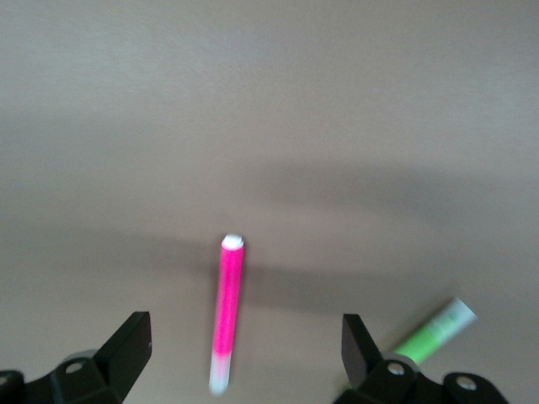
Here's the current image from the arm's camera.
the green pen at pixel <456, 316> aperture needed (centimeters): 2.0
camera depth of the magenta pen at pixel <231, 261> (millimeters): 237
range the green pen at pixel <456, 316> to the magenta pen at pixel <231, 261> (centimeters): 17.6
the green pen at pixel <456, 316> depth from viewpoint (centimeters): 24.7
